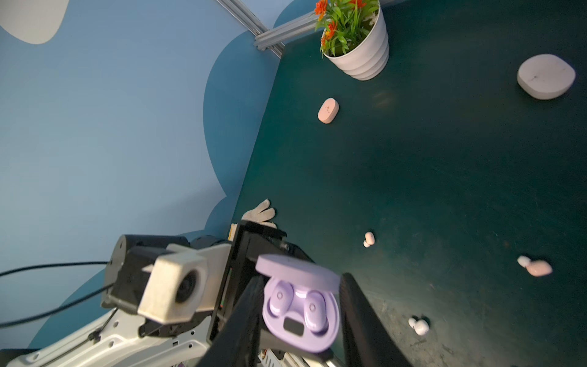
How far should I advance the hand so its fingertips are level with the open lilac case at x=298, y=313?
23 millimeters
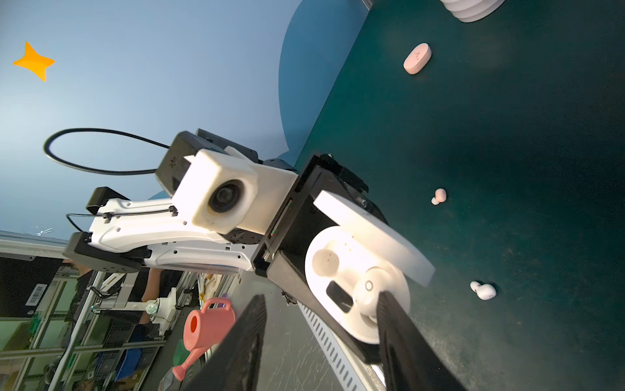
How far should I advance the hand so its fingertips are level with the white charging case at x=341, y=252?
29 millimeters
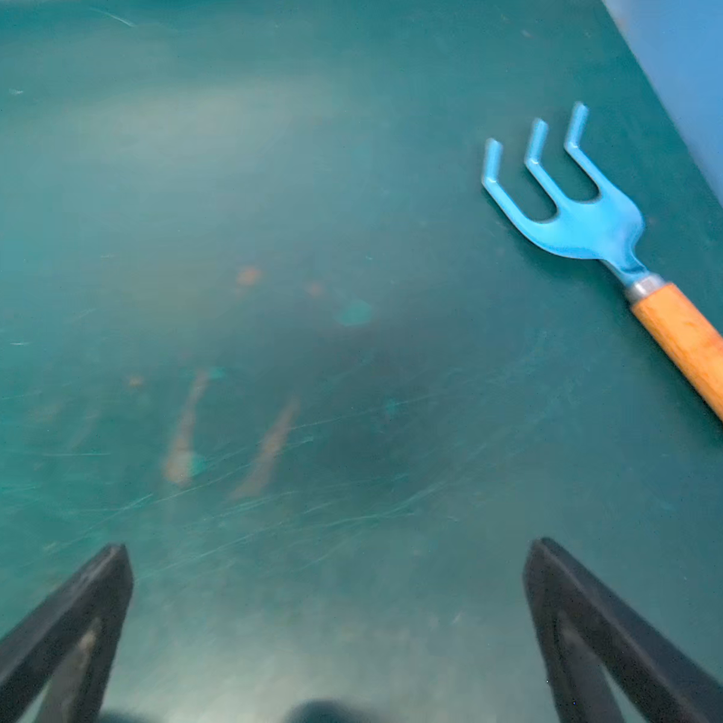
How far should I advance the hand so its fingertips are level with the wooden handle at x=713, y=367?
108 millimeters
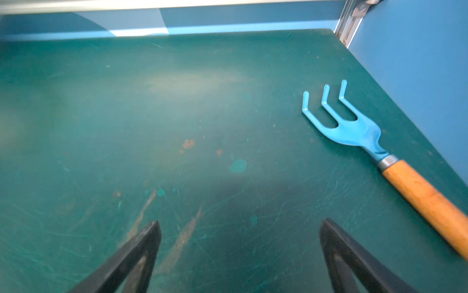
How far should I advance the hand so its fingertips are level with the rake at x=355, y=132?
117 millimeters
